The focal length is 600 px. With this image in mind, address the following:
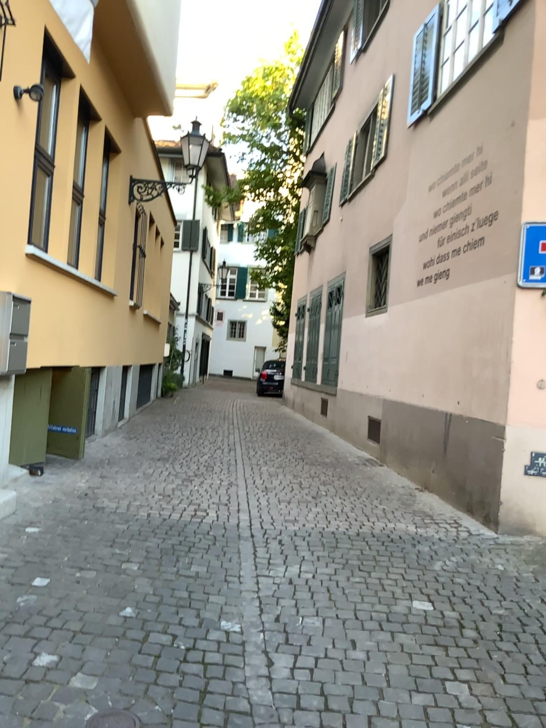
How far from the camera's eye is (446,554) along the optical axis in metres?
4.42

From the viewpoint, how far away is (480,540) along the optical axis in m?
4.79

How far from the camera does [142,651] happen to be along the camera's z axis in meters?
2.70

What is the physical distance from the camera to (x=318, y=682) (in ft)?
8.62

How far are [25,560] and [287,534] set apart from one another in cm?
188

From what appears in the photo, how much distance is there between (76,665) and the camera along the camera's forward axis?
8.17 ft

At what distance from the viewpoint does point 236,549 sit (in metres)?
4.20

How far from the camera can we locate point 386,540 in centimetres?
462

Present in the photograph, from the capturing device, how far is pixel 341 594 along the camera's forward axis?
358cm

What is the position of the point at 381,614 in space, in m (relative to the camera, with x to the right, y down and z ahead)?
(0.60, 1.42, 3.32)

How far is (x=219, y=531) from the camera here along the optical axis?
14.8ft

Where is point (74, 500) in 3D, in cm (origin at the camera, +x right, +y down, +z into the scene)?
(-163, 119, 497)

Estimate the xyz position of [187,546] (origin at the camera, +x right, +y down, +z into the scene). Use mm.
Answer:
(-579, 1306, 4156)

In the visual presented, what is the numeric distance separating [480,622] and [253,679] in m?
1.40
